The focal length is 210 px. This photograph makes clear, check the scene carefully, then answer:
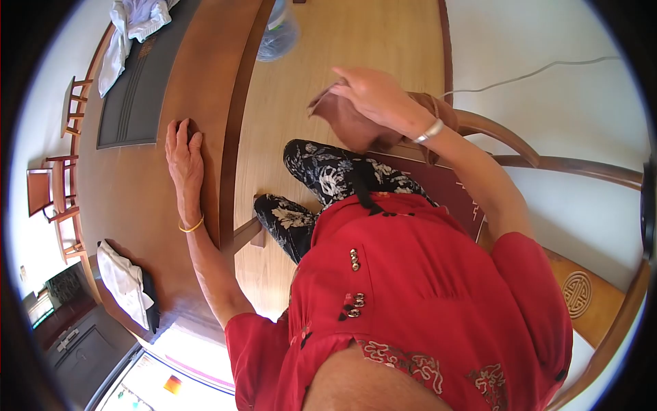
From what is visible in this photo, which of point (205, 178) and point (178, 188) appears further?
point (205, 178)

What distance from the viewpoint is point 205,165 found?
12.36 inches

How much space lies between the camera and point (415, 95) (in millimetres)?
294

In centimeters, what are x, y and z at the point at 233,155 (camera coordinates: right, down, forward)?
(-19.1, -10.2, 36.0)

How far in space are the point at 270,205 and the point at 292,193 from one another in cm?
42.0

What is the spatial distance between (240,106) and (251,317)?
37.5cm

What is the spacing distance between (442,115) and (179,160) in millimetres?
430

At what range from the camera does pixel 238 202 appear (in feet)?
3.399

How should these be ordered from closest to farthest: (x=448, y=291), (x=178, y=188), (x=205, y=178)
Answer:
(x=448, y=291) → (x=178, y=188) → (x=205, y=178)

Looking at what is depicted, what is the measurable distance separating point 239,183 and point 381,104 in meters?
0.929

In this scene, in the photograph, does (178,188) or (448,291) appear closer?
(448,291)

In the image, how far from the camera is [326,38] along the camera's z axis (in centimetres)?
82.5

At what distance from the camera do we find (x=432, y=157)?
32.4 cm

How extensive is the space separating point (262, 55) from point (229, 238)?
3.020 feet

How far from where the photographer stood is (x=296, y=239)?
55.3 cm

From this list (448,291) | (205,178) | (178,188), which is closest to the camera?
(448,291)

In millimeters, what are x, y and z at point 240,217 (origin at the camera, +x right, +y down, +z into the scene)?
(-506, 42, 1061)

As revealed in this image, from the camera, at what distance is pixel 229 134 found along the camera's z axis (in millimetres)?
322

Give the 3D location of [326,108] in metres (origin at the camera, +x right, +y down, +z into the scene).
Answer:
(-0.017, -0.200, 0.388)

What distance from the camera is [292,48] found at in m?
0.849

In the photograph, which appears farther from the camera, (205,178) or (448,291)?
(205,178)

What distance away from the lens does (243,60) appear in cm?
29.2

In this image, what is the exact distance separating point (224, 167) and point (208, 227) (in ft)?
0.360
